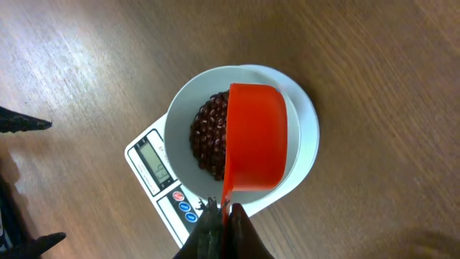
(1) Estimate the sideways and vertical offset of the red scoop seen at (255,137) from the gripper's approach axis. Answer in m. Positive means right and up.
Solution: +0.012, +0.027
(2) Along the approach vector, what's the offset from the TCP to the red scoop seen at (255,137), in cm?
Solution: 1.6
